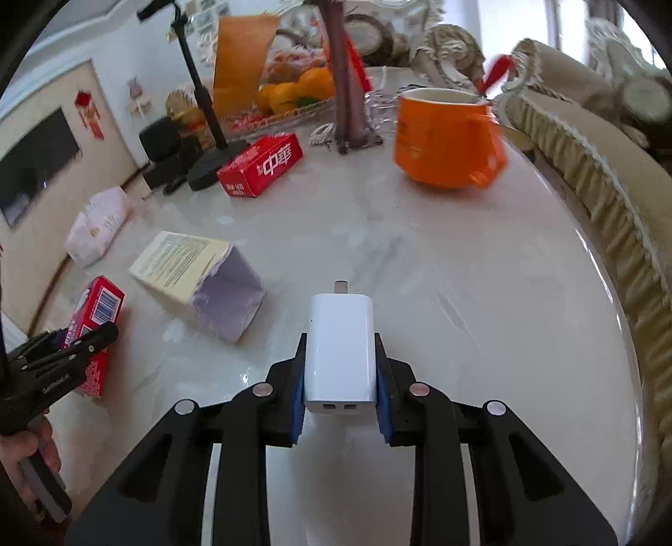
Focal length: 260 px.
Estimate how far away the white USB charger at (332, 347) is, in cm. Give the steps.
Physical size ≈ 2.7 cm
Endpoints: (306, 348), (375, 346)
Size in the image = √((375 - 306)² + (348 - 346)²) = 69 px
Depth = focal length · physical size / size in the image = 260 · 2.7 / 69 = 10.2 cm
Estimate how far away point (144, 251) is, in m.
0.158
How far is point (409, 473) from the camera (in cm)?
8.9
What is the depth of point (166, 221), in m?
0.284
